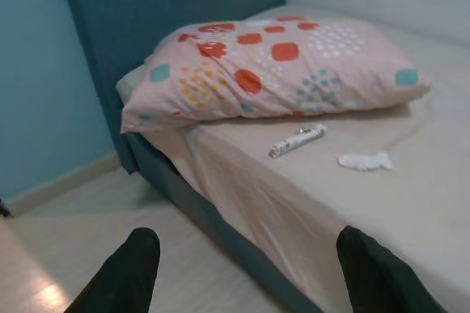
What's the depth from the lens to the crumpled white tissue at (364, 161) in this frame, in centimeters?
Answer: 64.4 centimeters
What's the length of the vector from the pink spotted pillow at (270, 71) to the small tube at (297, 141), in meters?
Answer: 0.162 meters
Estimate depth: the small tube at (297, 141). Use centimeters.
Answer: 70.4 centimeters
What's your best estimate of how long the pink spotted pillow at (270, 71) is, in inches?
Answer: 22.4 inches
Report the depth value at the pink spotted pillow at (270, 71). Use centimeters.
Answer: 70.8 centimeters
